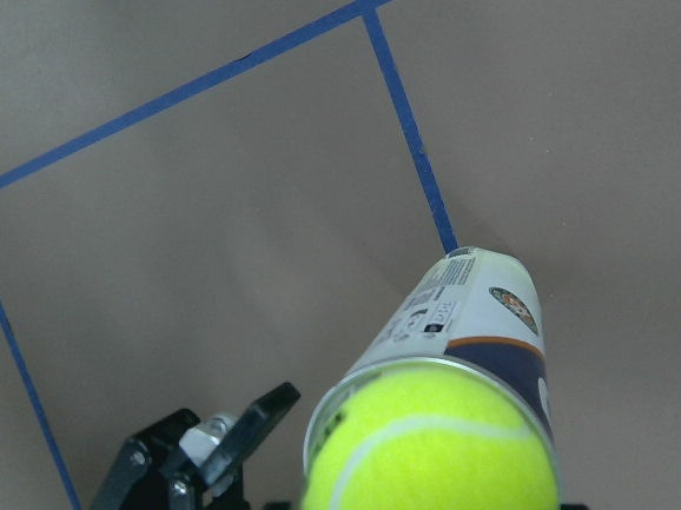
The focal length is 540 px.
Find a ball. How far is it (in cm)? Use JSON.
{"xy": [428, 438], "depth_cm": 14.1}
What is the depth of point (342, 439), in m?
0.15
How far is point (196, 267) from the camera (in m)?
0.42
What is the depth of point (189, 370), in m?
0.44
